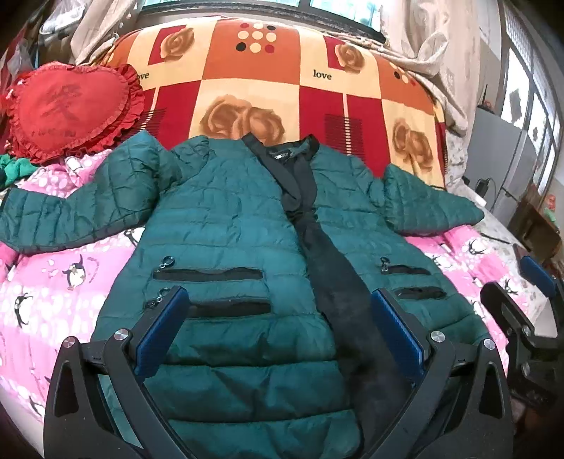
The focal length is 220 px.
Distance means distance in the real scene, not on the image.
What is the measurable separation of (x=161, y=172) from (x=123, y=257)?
0.511ft

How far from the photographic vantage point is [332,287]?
214 millimetres

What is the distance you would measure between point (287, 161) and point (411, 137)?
17.67 inches

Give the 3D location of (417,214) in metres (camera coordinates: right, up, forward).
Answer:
(0.314, 0.039, 0.423)

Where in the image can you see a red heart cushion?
(67,109)

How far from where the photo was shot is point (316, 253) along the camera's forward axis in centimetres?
26.6

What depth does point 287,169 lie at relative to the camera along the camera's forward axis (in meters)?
0.420

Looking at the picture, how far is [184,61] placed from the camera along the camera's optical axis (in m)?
0.411

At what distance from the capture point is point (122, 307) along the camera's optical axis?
0.149 m

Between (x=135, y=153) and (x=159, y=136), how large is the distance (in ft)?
0.666

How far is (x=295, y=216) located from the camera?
34.4 cm

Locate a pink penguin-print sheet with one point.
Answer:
(53,279)

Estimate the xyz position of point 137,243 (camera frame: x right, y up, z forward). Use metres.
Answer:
(-0.183, -0.016, 0.238)

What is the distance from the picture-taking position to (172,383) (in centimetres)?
10.4

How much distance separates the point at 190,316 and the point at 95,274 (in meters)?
0.146

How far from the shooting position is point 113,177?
0.828 feet

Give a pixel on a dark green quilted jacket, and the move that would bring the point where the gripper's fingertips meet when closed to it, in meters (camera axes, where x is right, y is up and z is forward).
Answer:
[233, 226], offset (-0.059, 0.041, 0.144)

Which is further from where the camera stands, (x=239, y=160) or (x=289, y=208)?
(x=239, y=160)

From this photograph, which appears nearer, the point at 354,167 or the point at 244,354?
the point at 244,354

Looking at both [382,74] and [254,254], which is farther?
[382,74]
